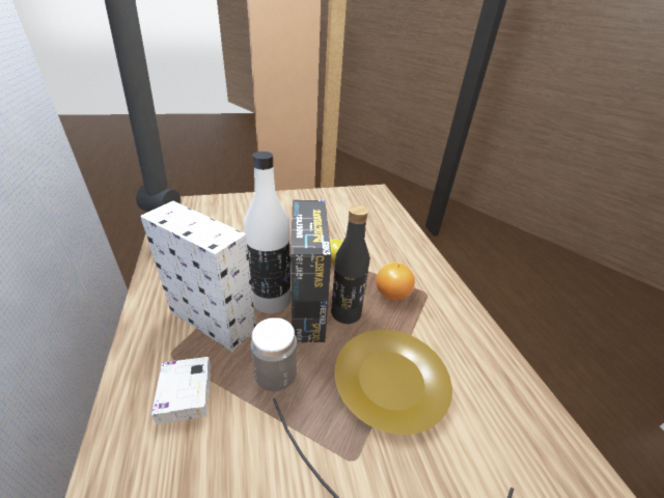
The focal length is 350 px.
- the plate at column 393, row 382 depth value: 56.0 cm
- camera proximity the box at column 202, row 272 vs pixel column 527, row 78: the box at column 202, row 272
- the box at column 202, row 272 → the jar at column 274, row 354 length: 15.9 cm
- spatial distance the plate at column 393, row 382 to pixel column 367, row 261: 19.8 cm
- distance from camera to the jar at column 274, row 354: 48.3 cm
